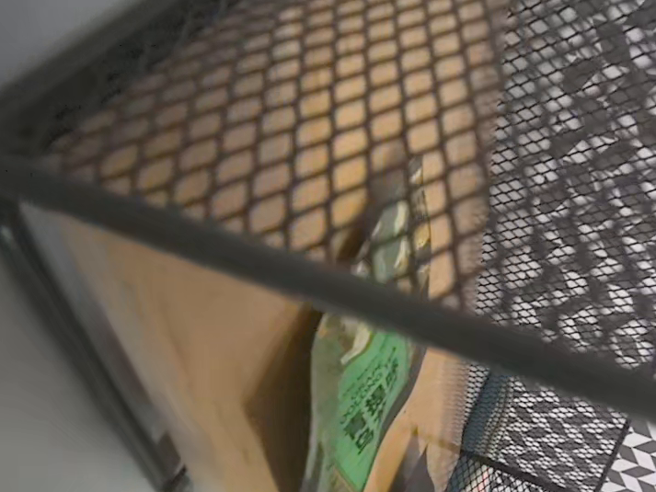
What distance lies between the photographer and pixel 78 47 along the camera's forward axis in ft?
0.264

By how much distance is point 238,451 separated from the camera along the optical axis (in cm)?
12.2

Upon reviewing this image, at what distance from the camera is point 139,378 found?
0.098m

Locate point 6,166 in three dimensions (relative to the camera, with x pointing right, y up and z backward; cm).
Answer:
(-3.1, 0.7, -6.5)

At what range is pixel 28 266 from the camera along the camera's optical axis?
0.257ft

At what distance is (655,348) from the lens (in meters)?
0.061

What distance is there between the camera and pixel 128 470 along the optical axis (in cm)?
11.7

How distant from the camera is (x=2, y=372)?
85 millimetres

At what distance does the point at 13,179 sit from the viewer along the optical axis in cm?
6.4

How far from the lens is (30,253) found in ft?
0.256
